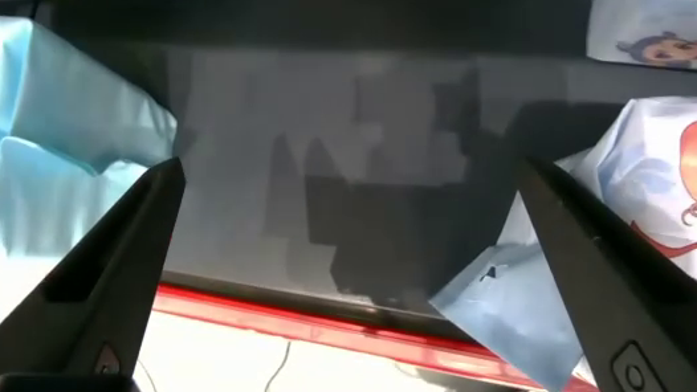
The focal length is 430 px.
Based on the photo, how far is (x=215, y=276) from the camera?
228mm

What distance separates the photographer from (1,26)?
0.515 ft

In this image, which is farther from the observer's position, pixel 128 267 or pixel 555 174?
pixel 555 174

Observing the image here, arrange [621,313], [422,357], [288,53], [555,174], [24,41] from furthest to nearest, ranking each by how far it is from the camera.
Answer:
[288,53]
[422,357]
[24,41]
[555,174]
[621,313]

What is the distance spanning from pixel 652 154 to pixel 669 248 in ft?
0.075

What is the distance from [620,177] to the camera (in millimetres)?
112

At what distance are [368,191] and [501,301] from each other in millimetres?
102

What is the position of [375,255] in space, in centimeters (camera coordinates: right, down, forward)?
(1.3, 3.0, 21.9)

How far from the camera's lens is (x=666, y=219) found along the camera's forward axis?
0.109 m

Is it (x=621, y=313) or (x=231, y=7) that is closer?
(x=621, y=313)

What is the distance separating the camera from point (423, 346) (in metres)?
0.212

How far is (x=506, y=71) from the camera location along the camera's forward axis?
225mm

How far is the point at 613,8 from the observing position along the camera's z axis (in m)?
0.198

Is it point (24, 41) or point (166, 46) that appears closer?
point (24, 41)

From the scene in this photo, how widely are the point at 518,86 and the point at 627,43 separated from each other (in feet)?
0.153

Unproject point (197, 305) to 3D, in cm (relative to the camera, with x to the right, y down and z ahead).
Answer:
(-8.2, 5.9, 23.0)

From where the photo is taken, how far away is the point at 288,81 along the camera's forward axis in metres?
0.243

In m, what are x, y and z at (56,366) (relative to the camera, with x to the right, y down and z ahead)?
(-0.045, 0.026, 0.064)

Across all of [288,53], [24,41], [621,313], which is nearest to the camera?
[621,313]

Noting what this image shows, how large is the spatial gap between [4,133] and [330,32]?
0.165 metres

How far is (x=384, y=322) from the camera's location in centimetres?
21.7

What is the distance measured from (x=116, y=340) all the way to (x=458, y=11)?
0.735 feet
